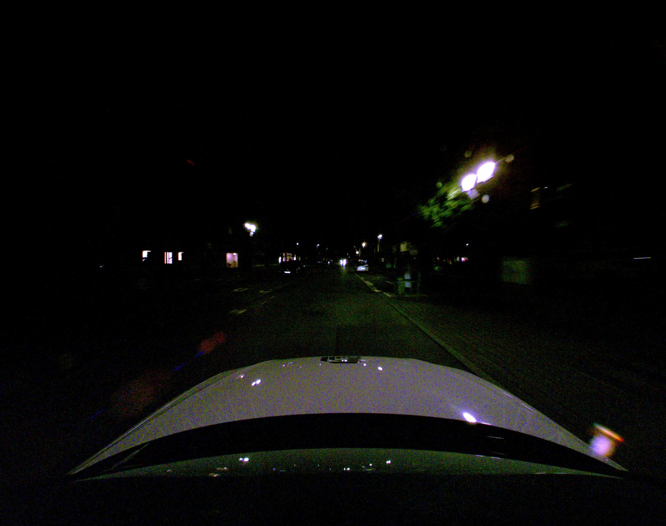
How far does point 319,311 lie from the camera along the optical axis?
7940mm

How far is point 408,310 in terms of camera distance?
25.1 ft

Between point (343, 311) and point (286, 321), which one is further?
point (343, 311)

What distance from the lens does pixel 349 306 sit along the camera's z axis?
8882mm

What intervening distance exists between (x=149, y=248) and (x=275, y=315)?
67.7 ft

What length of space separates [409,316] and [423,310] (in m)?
0.96

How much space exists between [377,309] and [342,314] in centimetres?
133

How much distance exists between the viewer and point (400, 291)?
37.9 feet

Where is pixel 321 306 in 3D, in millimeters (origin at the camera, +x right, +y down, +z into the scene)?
(-586, 1560, 8777)

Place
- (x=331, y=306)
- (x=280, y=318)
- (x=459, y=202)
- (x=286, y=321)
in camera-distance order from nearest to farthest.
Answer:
(x=286, y=321) → (x=280, y=318) → (x=331, y=306) → (x=459, y=202)

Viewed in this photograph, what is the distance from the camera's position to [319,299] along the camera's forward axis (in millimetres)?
10607

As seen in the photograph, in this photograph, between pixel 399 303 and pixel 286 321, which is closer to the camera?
pixel 286 321

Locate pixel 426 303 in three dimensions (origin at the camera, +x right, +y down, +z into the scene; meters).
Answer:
(3.06, 1.42, 8.58)

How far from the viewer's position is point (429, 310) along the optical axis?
7.50m

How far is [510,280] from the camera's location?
1008 cm

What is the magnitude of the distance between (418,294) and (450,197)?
4112mm

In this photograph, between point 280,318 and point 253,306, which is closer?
point 280,318

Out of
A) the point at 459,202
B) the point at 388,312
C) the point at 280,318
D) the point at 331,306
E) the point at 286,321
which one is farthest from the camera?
the point at 459,202

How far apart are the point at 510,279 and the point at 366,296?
5.90 metres

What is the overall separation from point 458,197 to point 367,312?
7.56 meters

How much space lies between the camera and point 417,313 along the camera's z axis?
7163 mm

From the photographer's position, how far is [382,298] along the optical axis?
34.2 feet

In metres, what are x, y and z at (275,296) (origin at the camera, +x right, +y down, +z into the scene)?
(-2.94, 1.61, 11.82)
